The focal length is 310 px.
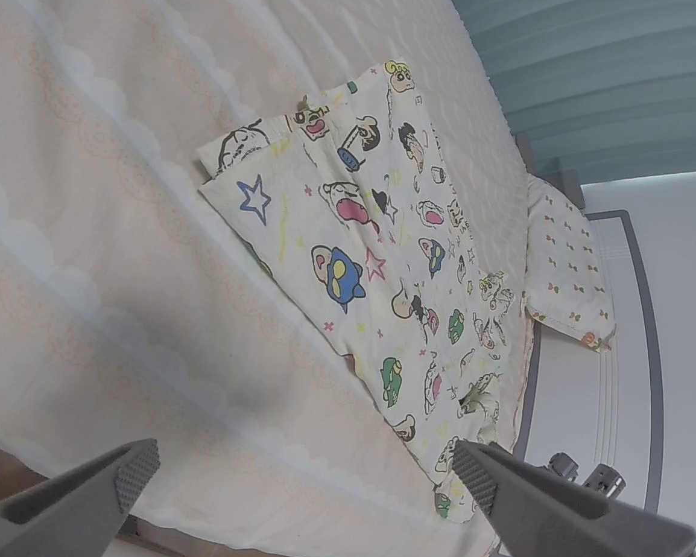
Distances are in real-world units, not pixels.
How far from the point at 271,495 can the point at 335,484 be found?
0.064m

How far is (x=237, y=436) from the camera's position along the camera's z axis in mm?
160

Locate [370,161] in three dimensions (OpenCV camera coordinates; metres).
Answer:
(0.021, -0.102, 0.266)

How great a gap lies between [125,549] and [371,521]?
286mm

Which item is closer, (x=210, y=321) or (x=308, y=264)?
(x=210, y=321)

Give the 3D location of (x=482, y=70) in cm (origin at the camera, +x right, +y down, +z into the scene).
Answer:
(48.9, -72.6, 95.8)

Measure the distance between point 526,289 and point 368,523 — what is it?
87.3 cm

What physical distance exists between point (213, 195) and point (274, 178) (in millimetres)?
38

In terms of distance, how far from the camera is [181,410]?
0.136 m

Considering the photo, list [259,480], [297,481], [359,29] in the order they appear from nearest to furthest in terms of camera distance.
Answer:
[259,480] < [297,481] < [359,29]

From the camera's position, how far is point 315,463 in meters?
0.205

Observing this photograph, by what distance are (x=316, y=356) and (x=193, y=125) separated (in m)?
0.168

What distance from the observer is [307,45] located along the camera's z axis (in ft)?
0.787

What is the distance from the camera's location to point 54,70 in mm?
92

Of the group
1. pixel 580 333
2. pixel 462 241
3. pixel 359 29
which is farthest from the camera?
pixel 580 333

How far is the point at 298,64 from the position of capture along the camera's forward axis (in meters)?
0.220

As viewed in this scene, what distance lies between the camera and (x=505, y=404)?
70.2cm

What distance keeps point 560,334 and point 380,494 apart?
109.7cm

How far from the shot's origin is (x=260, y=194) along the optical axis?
16.7cm

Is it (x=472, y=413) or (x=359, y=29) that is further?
(x=472, y=413)

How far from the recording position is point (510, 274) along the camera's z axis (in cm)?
77.0

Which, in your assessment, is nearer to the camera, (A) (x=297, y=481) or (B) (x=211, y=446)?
(B) (x=211, y=446)

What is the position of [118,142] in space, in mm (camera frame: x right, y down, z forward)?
(-109, -69, 121)
